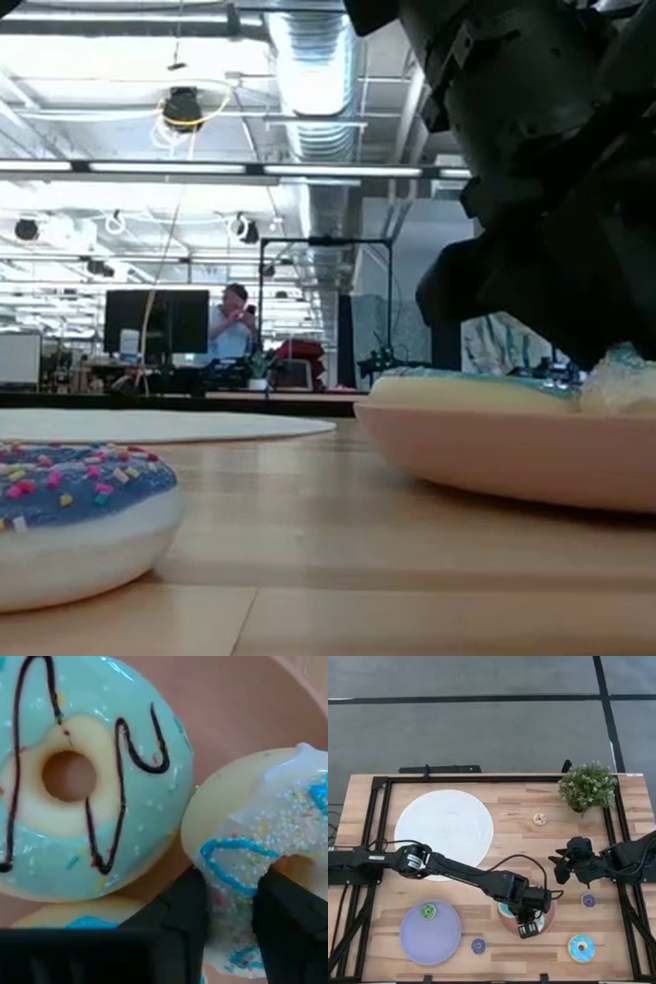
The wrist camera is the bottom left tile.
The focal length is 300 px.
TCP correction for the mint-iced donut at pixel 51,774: Left: 6.4 centimetres, then up: 3.6 centimetres.
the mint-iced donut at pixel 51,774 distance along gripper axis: 0.7 centimetres.
